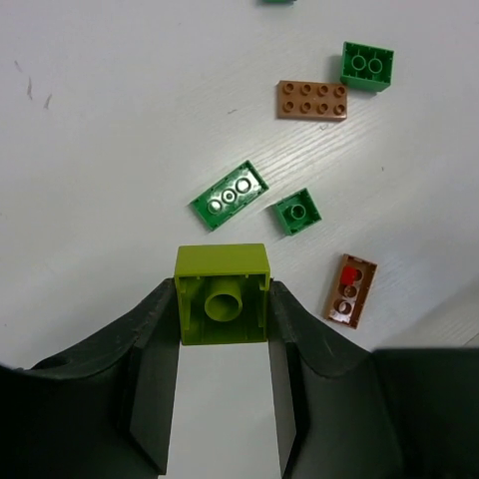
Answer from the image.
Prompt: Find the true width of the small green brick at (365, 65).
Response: 1.8 inches

